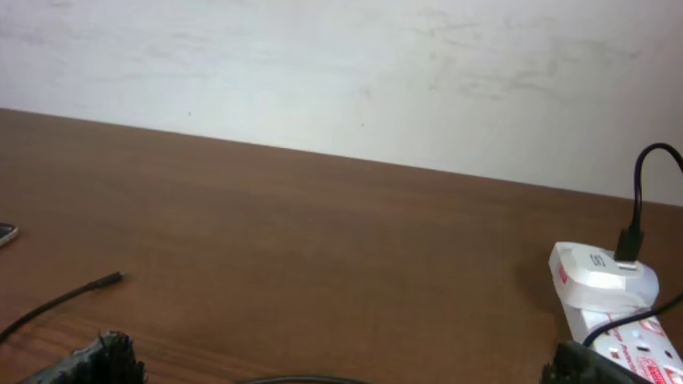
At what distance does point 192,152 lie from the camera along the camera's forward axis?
0.62 m

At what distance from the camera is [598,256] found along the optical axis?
1.126ft

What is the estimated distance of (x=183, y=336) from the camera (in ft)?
1.04

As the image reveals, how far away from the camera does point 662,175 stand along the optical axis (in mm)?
562

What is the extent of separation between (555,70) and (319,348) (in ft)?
1.46

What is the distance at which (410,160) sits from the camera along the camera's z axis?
624mm

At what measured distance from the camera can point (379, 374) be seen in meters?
0.30

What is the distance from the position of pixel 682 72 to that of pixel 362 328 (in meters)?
0.49

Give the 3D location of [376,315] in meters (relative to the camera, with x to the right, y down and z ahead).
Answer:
(0.029, 0.101, 0.353)

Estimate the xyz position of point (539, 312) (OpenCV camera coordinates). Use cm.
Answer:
(17.1, 10.4, 36.8)

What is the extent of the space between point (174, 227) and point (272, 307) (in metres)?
0.16

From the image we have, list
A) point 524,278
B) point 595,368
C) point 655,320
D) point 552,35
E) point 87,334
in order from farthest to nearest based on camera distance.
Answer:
point 552,35 > point 524,278 > point 655,320 > point 87,334 > point 595,368

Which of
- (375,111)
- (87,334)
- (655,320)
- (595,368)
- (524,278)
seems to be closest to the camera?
(595,368)

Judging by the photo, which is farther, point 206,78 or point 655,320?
point 206,78

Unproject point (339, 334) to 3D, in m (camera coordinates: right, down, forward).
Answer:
(-0.001, 0.110, 0.332)

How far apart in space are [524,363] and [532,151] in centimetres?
34.5

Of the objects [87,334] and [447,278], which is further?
[447,278]

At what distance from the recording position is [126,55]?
64.5cm

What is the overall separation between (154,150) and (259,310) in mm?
370

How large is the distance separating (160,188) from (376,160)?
295mm

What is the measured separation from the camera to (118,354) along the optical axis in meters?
0.09

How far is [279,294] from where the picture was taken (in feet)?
1.21

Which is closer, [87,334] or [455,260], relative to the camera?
[87,334]
